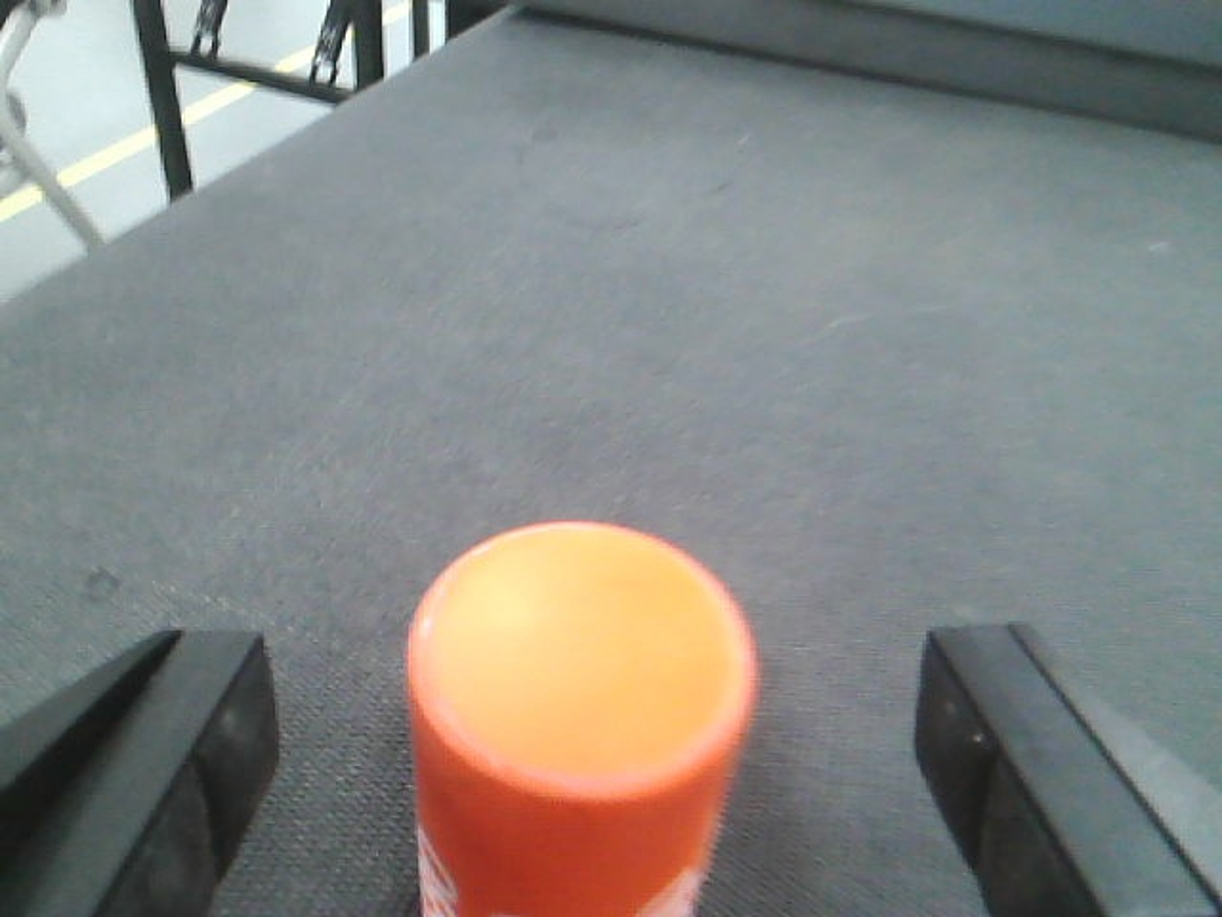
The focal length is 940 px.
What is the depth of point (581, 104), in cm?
45.7
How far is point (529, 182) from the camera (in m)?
0.385
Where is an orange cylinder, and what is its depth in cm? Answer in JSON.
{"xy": [583, 658], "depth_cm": 10.7}
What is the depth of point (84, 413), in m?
0.250
